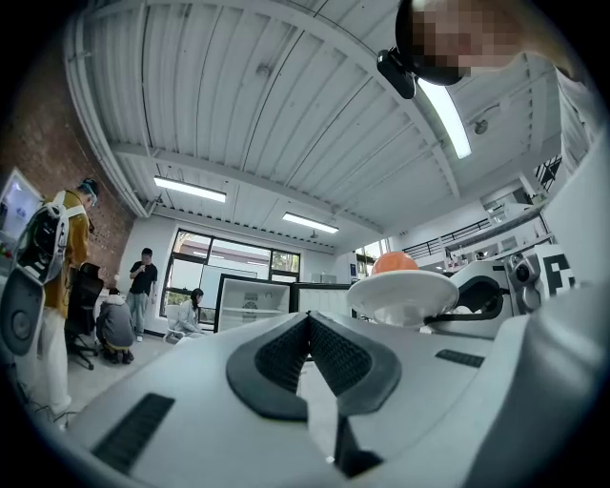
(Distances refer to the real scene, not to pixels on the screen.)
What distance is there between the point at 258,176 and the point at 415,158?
Approx. 228 centimetres

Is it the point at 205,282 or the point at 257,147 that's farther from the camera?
The point at 205,282

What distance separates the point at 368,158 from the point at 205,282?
Approx. 384 centimetres

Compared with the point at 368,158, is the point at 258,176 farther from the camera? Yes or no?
Yes

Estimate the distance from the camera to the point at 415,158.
Approx. 153 centimetres

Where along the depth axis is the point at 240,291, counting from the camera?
Approx. 86 centimetres

